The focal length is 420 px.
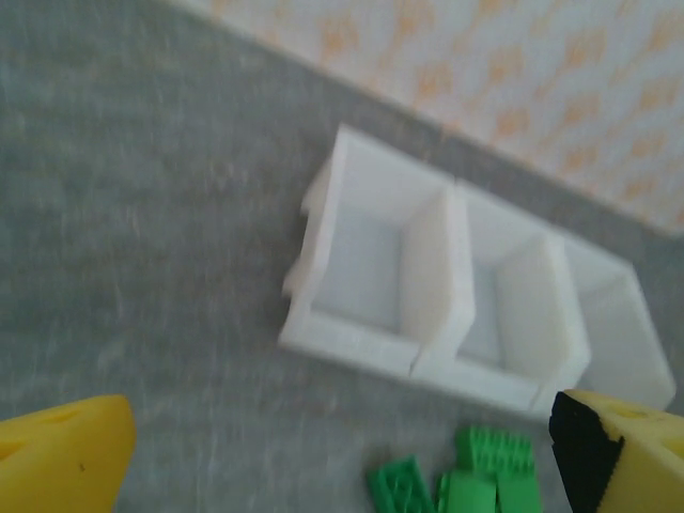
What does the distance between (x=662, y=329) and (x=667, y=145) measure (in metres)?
0.283

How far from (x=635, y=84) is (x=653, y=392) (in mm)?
412

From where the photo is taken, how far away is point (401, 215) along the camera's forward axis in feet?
1.390

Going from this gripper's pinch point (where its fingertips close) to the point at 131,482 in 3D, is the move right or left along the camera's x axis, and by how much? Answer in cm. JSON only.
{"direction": "left", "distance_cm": 11.9}

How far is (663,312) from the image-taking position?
23.80 inches

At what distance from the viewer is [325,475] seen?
28.8 cm

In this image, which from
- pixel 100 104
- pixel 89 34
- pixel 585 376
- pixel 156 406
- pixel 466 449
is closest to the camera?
pixel 156 406

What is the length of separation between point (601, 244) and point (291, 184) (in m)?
0.494

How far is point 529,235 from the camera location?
42.5 cm

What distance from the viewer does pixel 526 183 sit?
2.024 ft

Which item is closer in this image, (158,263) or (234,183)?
(158,263)

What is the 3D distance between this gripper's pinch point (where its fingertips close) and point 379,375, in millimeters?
263

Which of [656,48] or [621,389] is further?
[656,48]

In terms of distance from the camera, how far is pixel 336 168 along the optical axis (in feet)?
1.088

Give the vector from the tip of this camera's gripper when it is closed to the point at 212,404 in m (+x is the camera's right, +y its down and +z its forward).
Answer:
(-0.084, 0.063, 0.185)

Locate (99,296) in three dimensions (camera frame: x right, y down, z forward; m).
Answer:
(-0.160, 0.026, 0.281)

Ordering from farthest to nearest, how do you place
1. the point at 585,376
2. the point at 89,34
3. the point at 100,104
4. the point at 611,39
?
the point at 611,39 → the point at 585,376 → the point at 89,34 → the point at 100,104

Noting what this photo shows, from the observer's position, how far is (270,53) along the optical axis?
0.503m

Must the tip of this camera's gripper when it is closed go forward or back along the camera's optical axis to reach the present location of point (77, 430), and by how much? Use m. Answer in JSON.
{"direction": "back", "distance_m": 0.018}

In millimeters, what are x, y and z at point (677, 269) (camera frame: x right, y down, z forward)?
(571, 21, 698)

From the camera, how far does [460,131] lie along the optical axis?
1.986ft

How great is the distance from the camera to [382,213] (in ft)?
1.392

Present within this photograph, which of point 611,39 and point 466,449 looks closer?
point 466,449

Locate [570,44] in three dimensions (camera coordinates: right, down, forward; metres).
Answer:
(0.292, -0.267, 0.520)

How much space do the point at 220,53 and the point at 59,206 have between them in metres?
0.258

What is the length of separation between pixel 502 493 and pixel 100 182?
15.48 inches

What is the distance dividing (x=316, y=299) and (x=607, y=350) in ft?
1.066
